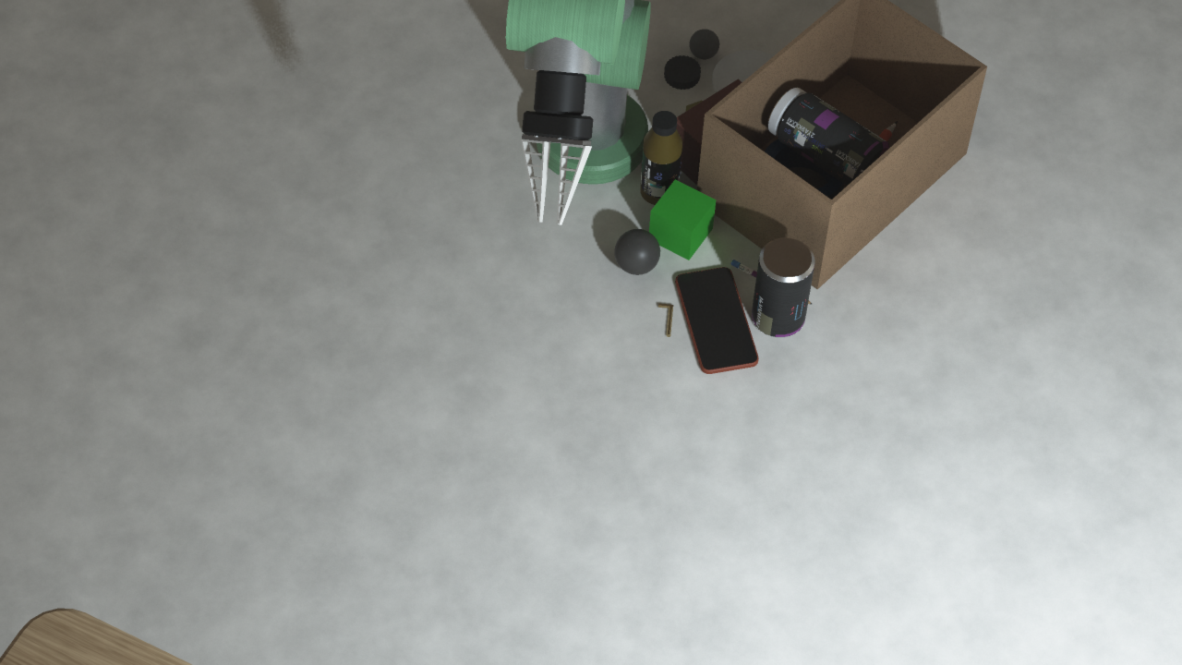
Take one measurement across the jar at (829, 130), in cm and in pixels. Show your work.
Actual size: about 6.9 cm
Edges: (810, 160), (840, 113)
Size in the image = sqrt((840 - 810)^2 + (160 - 113)^2) = 56 px
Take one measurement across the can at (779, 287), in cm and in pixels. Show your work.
Actual size: about 6.4 cm
Edges: (755, 283), (809, 292)
Size in the image = sqrt((809 - 755)^2 + (292 - 283)^2) = 55 px
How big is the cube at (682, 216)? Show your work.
Actual size: about 8.1 cm
Edges: (666, 249), (696, 190)
Size in the image = sqrt((696 - 666)^2 + (249 - 190)^2) = 66 px
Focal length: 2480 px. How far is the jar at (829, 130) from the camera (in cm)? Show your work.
Distance = focal length * actual size / size in the image = 2480 * 6.9 / 56 = 305.6 cm
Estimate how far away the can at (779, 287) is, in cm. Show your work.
Distance = focal length * actual size / size in the image = 2480 * 6.4 / 55 = 288.6 cm
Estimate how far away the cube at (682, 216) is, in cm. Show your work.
Distance = focal length * actual size / size in the image = 2480 * 8.1 / 66 = 304.4 cm
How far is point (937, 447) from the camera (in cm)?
293.2
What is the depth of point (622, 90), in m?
3.066
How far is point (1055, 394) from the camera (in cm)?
298.0
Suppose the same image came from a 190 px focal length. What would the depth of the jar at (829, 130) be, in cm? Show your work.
Distance = focal length * actual size / size in the image = 190 * 6.9 / 56 = 23.4 cm
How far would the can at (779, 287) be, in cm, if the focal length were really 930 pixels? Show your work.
Distance = focal length * actual size / size in the image = 930 * 6.4 / 55 = 108.2 cm
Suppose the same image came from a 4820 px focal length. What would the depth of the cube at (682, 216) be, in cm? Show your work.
Distance = focal length * actual size / size in the image = 4820 * 8.1 / 66 = 591.5 cm
